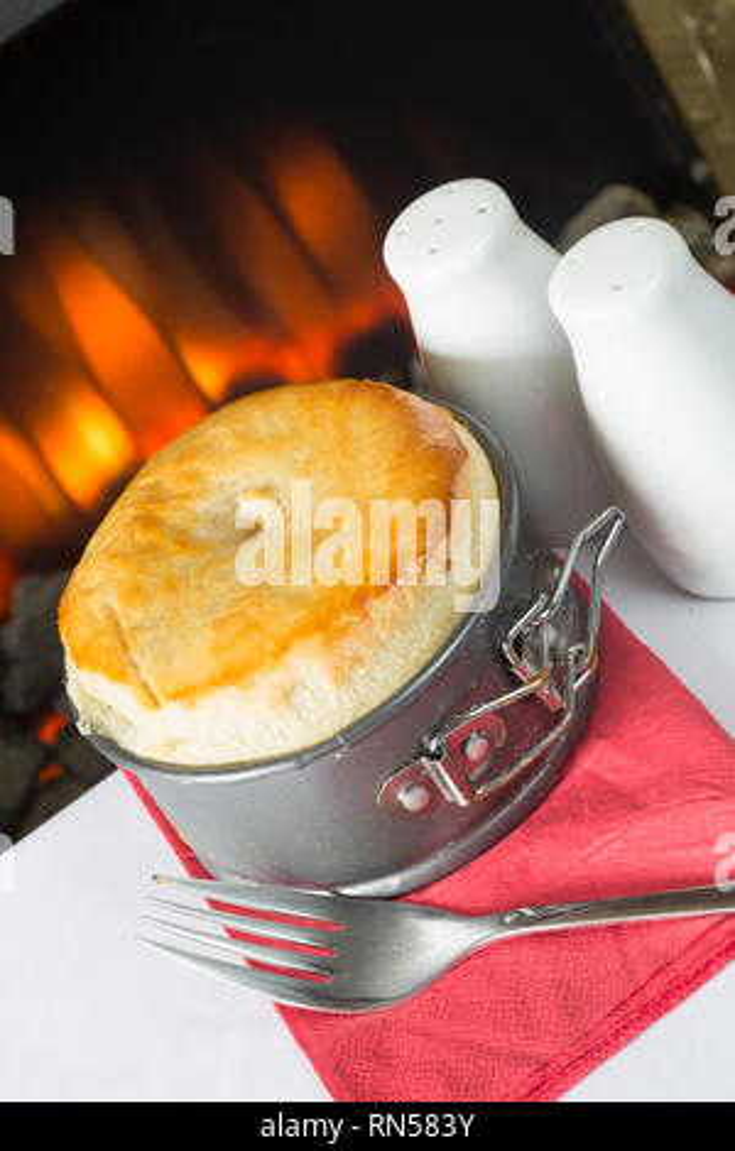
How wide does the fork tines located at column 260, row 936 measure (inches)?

0.9in

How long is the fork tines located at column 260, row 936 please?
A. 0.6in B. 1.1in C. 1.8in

C. 1.8in

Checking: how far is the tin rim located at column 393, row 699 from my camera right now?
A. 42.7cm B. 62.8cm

A. 42.7cm

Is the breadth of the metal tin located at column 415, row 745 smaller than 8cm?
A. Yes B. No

B. No

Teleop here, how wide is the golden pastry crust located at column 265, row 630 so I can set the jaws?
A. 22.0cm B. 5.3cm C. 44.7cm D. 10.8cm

D. 10.8cm

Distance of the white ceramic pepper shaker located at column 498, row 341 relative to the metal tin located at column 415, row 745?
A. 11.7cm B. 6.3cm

A. 11.7cm

